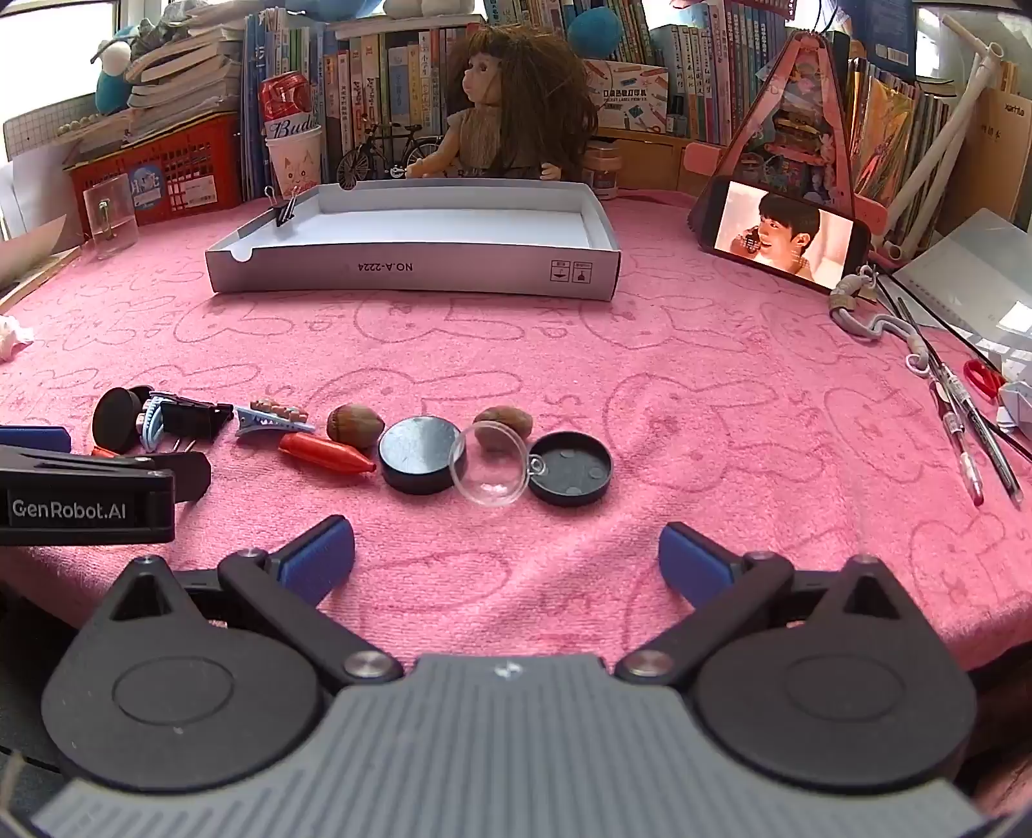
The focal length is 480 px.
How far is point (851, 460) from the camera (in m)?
0.192
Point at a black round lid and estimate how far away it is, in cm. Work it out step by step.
Location: (571, 476)
Opposite edges: (529, 468), (612, 470)
Span in the image = √((612 − 529)² + (470 − 468)²) = 83 px
Physical span ≈ 3.2 cm
Distance = focal length × physical span ÷ span in the image = 480 × 3.2 ÷ 83 = 18.5 cm
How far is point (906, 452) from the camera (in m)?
0.197
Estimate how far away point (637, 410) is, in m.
0.219
